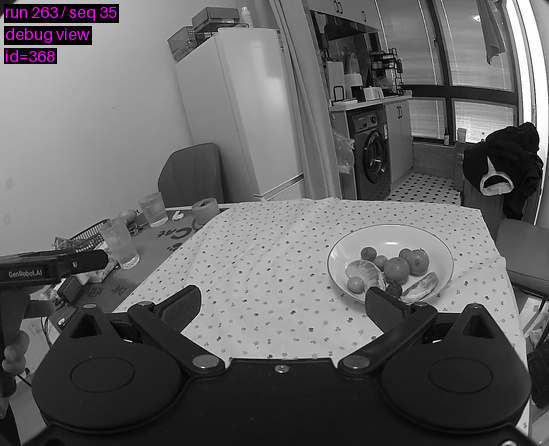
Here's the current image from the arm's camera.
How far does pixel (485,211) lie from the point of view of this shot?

961 millimetres

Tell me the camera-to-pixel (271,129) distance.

1206 millimetres

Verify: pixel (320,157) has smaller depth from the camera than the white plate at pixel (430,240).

no

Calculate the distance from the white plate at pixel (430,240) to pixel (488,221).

962 millimetres

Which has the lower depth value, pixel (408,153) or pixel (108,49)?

pixel (108,49)

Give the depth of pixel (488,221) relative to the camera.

966 millimetres

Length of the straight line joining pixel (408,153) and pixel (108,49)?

2774 millimetres

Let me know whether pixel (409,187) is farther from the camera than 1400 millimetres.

yes

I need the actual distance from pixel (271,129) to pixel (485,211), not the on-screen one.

1152 millimetres

